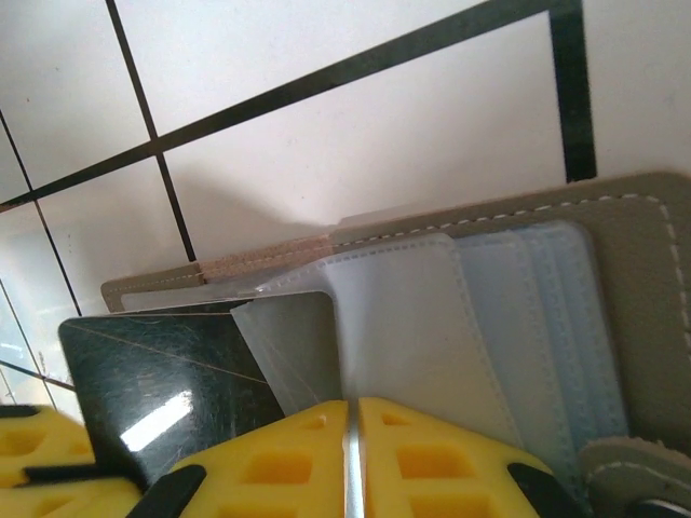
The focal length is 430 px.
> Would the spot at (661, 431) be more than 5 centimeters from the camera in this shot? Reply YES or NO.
YES
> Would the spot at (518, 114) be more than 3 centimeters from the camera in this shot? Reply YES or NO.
YES
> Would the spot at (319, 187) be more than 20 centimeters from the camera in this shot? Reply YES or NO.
NO
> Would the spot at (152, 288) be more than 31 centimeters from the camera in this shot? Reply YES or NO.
NO
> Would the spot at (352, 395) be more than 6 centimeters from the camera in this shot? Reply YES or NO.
YES
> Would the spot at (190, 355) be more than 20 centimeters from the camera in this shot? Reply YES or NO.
NO
